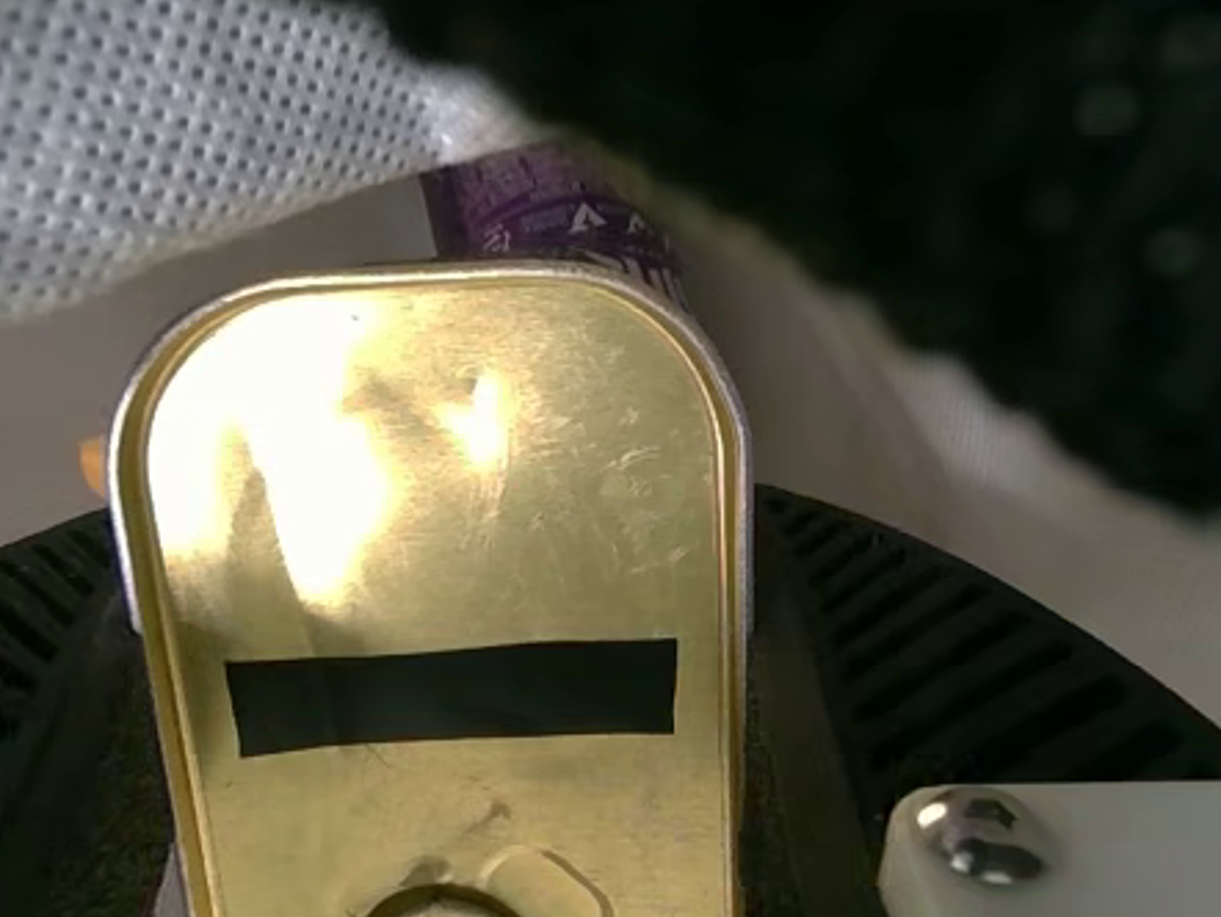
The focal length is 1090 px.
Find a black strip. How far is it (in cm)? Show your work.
Location: (520, 691)
Edges: (232, 708), (676, 684)
Size in pixels = sqrt((676 - 232)^2 + (708 - 684)^2) = 445 px
True size: about 4.0 cm
Distance = focal length * true size / size in pixels = 1090 * 4.0 / 445 = 9.8 cm
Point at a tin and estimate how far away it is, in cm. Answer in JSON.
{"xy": [435, 501], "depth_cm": 9.4}
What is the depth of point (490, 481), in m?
0.093
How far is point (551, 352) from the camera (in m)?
0.092
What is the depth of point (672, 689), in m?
0.097
